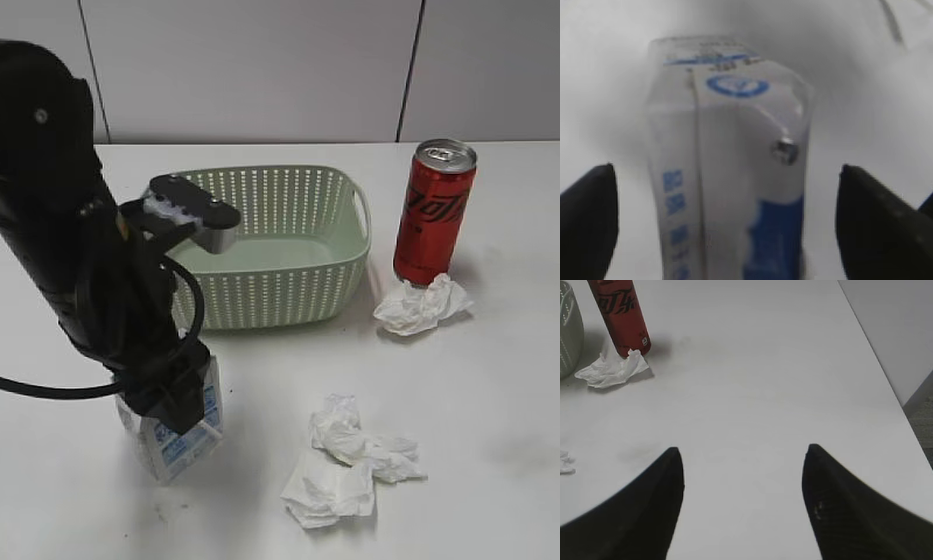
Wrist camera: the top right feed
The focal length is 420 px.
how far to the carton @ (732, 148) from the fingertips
Approximately 1.5 in
